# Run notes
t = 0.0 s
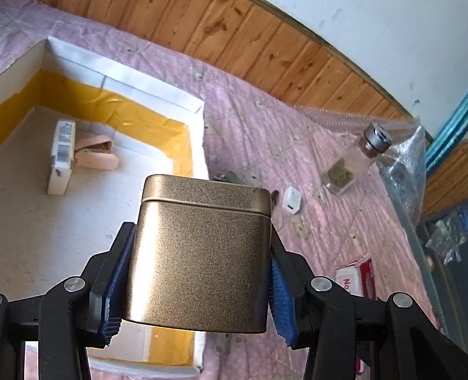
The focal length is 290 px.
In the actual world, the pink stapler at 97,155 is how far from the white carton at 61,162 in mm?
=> 71 mm
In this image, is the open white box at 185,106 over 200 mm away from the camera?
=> yes
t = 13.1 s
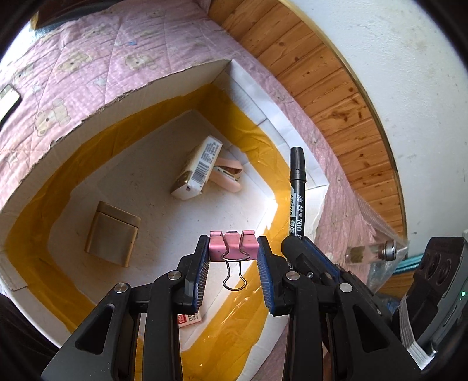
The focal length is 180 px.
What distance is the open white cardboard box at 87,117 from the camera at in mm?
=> 76 mm
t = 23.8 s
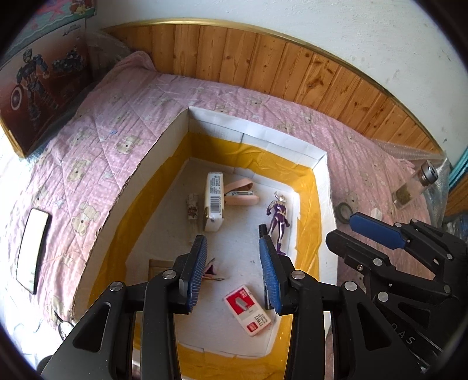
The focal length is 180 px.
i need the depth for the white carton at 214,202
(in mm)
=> 239 mm
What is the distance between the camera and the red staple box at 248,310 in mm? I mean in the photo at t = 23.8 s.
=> 203 mm
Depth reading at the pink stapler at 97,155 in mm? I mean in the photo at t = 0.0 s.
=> 323 mm
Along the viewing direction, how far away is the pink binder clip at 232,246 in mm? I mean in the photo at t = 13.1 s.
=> 119 mm
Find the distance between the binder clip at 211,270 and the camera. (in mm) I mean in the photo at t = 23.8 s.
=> 240 mm
